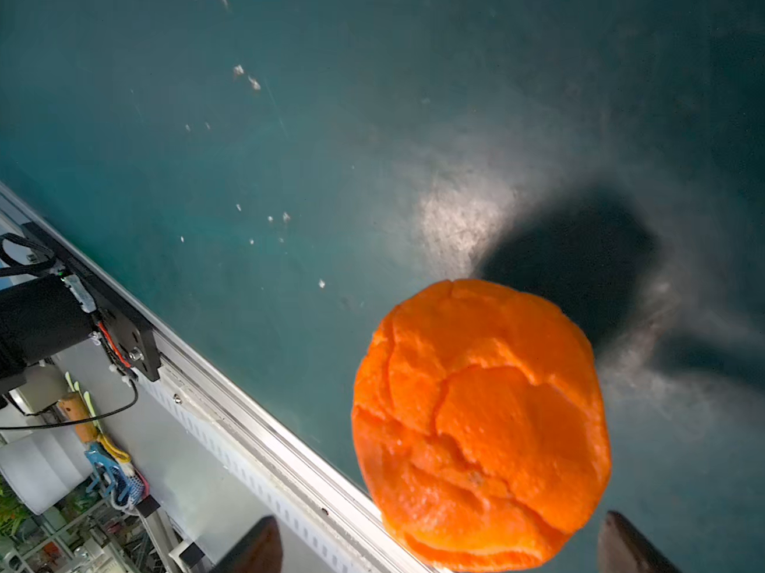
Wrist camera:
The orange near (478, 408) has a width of 6 cm.
